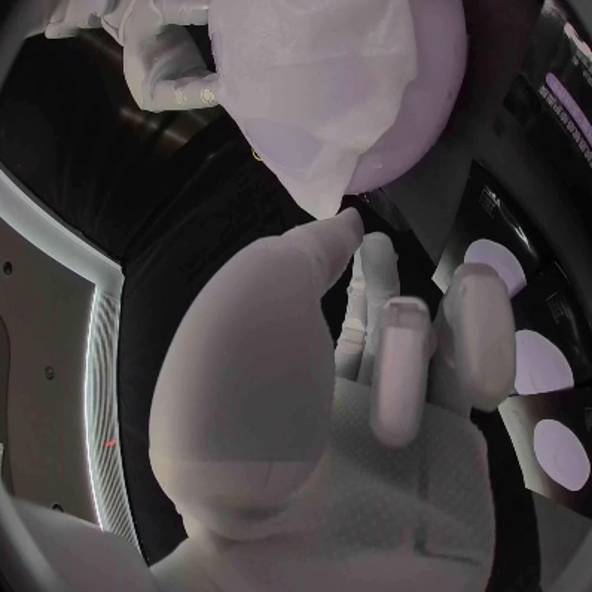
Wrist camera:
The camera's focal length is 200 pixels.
Can you tell if point (243,183) is more than 20 inches away from the camera?
Answer:
Yes
I want to know how far point (186,182) is from the camera. (Unit: inches) No need to be exact. Spell it out.
Answer:
Thirty-nine inches
In terms of depth, which comes first from the camera: point (195,271) or point (142,278)?
Answer:
Point (195,271)
How far from the camera would you say point (207,194) is (inches)? No need to be exact. Spell it out.
Answer:
Thirty-six inches
Estimate how far from the lens point (156,293) is. (Unit: inches) No need to be exact. Spell it out.
Answer:
Thirty-four inches
